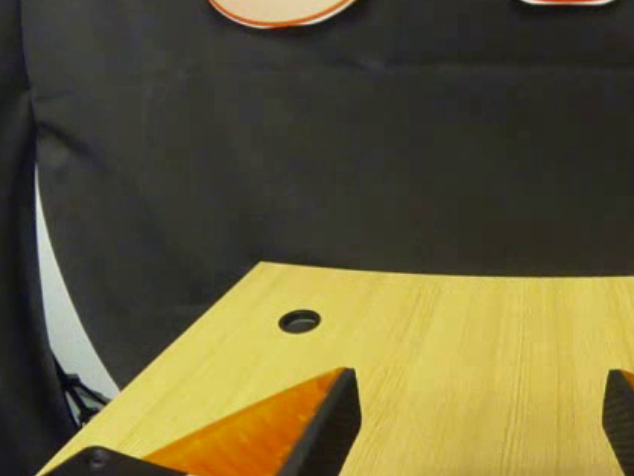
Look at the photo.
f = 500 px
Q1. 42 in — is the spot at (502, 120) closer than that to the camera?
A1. yes

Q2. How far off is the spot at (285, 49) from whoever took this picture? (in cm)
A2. ~60.8 cm

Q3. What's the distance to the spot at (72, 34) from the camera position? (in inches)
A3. ~30.8 in

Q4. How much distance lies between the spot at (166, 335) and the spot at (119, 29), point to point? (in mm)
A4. ~642 mm

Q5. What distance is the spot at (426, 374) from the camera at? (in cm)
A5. ~51.0 cm

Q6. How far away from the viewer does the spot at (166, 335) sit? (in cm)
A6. ~95.2 cm

